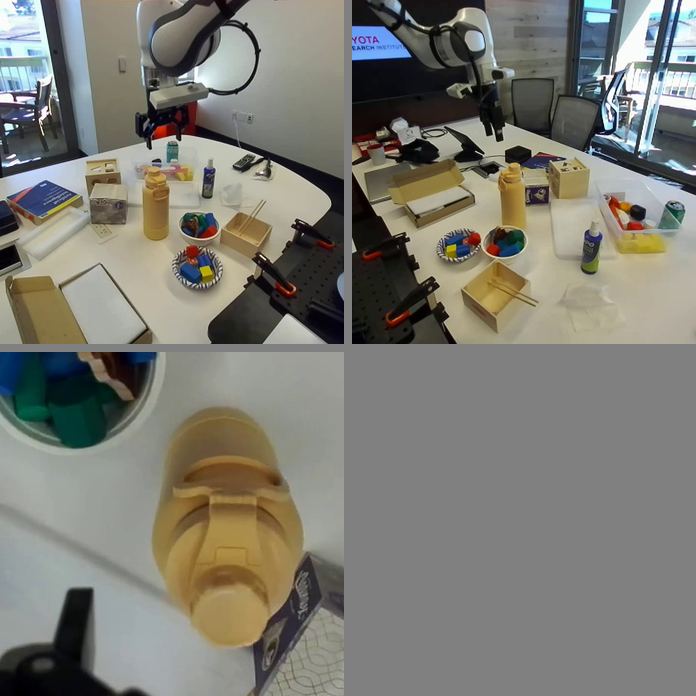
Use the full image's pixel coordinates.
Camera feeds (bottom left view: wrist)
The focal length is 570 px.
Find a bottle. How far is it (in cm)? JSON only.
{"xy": [227, 528], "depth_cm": 27.2}
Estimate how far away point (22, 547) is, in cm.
55.3
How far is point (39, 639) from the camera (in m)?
0.596
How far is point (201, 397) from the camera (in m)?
0.489
